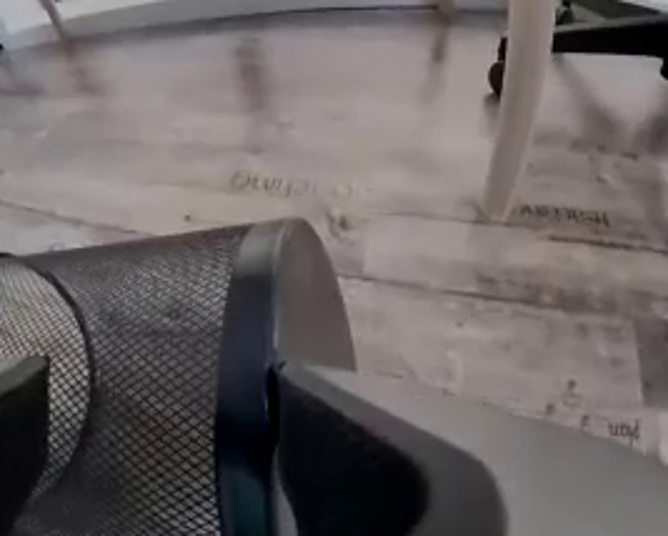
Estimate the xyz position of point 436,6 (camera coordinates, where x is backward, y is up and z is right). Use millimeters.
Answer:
(-886, 634, 312)

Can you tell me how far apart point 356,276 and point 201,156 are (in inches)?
12.49

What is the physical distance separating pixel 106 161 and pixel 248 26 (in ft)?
1.931

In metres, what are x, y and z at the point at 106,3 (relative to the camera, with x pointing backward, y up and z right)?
(-0.936, 0.917, -0.719)

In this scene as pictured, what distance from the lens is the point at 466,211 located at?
51.5 cm

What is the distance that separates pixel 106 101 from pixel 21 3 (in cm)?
101.7

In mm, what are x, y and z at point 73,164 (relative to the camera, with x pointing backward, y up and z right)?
(-559, 181, -463)

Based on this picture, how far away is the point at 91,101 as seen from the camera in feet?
2.252

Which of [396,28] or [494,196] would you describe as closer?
[494,196]

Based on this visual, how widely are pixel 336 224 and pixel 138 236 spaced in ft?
0.877

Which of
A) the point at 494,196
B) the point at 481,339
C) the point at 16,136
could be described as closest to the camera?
the point at 481,339

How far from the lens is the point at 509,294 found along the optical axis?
17.76 inches

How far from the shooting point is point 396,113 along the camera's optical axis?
63.3cm

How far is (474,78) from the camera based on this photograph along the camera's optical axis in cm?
69.7

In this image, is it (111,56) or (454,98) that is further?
(111,56)

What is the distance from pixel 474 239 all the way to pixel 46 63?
1.257 m

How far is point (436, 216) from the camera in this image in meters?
0.510

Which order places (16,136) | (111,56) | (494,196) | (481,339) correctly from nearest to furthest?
(481,339) < (494,196) < (16,136) < (111,56)

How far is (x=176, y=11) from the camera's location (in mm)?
911

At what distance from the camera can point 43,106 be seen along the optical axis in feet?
2.238

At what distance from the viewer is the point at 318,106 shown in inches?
25.52

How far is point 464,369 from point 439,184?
0.251 meters

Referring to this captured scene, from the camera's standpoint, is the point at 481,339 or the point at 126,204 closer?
the point at 481,339
